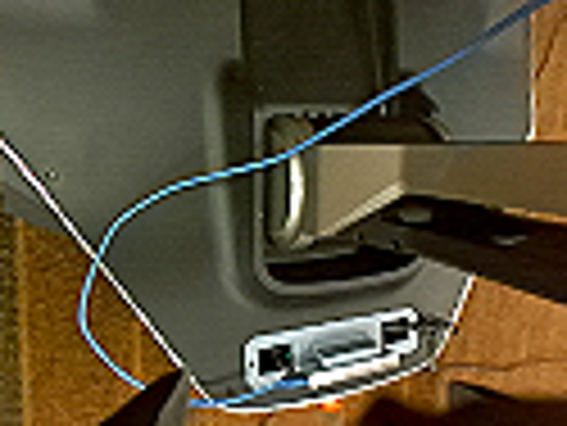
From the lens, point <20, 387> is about 24.8 inches away.
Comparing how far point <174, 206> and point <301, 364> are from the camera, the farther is point <301, 364>.
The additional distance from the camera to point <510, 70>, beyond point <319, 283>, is 5.6 inches.
